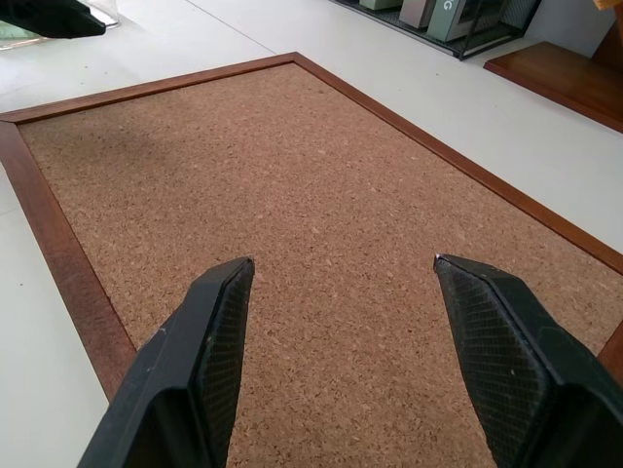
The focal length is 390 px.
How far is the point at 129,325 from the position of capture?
0.599ft

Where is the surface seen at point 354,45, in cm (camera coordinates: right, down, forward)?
(6.2, -24.4, 48.9)

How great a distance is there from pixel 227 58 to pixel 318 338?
0.349m

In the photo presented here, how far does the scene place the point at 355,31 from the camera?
0.524 m

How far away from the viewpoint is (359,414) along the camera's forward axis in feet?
0.544

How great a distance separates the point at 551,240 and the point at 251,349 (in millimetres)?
215

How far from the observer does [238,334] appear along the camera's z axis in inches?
3.30

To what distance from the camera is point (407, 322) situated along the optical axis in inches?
7.93

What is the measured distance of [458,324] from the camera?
0.298 feet

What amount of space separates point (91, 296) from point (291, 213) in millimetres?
122

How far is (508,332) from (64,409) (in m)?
0.179

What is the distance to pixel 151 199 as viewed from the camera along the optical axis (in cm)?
24.4

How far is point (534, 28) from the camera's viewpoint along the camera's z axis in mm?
595

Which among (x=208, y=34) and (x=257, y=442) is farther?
(x=208, y=34)

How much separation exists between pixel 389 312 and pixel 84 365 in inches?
5.97

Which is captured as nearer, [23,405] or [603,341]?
[23,405]

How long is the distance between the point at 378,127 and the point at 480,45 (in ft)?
1.008

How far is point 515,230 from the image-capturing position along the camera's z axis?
0.262m

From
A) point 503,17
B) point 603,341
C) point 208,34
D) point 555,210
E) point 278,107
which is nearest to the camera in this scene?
point 603,341

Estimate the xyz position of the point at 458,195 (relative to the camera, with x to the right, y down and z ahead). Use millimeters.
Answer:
(112, -29, 281)

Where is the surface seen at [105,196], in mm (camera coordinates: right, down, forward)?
(-128, -25, 242)

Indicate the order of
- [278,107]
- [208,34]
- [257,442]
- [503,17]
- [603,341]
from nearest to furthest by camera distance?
1. [257,442]
2. [603,341]
3. [278,107]
4. [208,34]
5. [503,17]

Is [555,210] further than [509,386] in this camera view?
Yes
